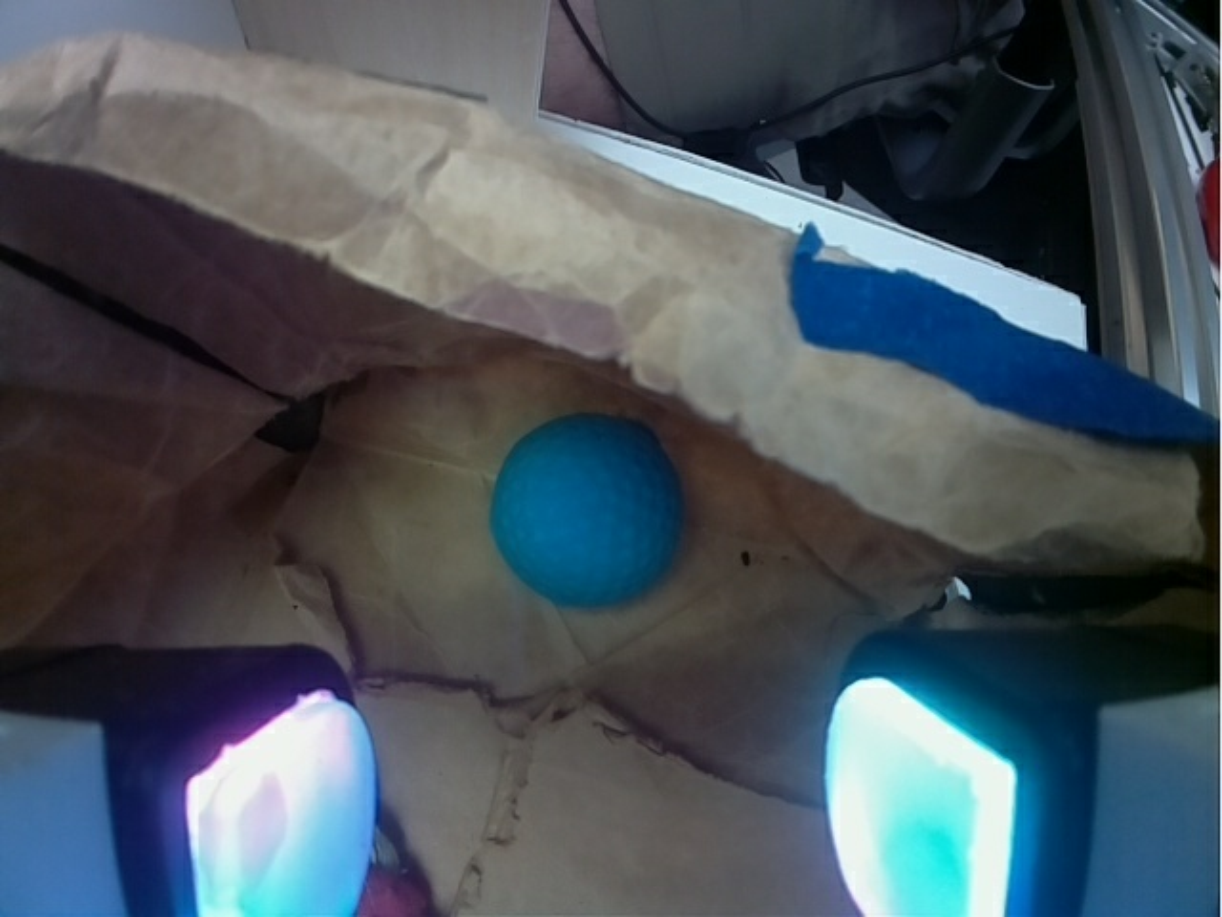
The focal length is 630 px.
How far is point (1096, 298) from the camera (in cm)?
23.5
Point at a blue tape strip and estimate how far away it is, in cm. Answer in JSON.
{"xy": [976, 342], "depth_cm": 5.5}
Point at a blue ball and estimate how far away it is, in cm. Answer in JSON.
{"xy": [587, 511], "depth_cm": 12.2}
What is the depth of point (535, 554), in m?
0.125
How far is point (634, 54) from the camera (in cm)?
35.4
